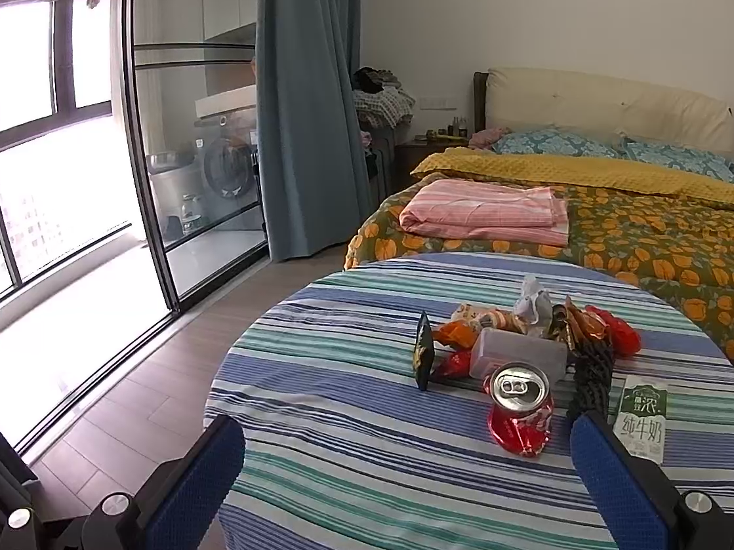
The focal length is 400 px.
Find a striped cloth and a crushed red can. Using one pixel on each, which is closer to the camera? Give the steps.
Striped cloth: pixel (450, 206), depth ≈ 81.2 cm
Crushed red can: pixel (519, 390), depth ≈ 34.0 cm
Depths: 34.0 < 81.2
Closer: crushed red can
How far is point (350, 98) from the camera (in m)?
2.012
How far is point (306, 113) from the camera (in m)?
1.766
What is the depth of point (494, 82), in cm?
220.8
